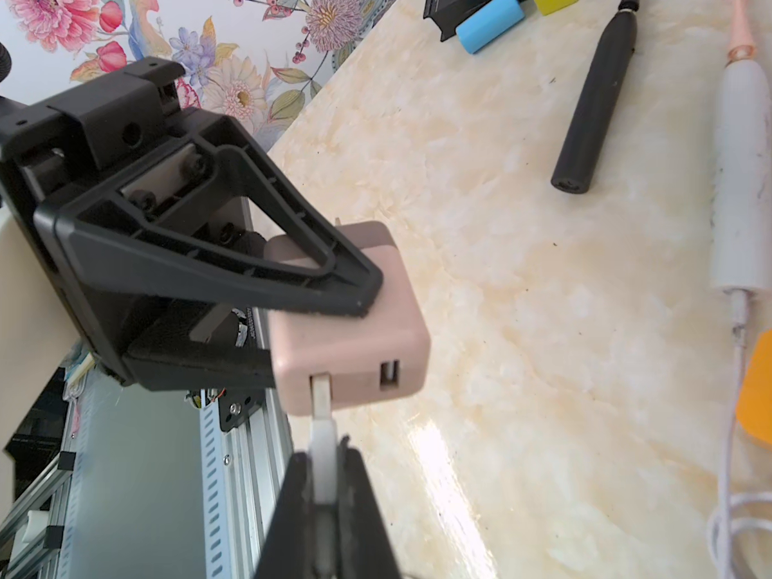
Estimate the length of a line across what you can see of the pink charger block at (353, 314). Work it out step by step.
Physical span ≈ 3.7 cm
Edge pixels: (267, 331), (417, 303)
Span in the image = √((417 − 267)² + (331 − 303)²) = 153 px
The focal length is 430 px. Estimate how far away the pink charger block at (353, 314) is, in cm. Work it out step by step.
Depth = focal length × physical span / span in the image = 430 × 3.7 / 153 = 10.4 cm
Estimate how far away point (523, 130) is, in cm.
36.0
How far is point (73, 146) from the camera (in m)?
0.12
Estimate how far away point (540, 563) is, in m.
0.24
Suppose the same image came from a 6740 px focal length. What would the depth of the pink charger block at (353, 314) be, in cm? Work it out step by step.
Depth = focal length × physical span / span in the image = 6740 × 3.7 / 153 = 163.0 cm
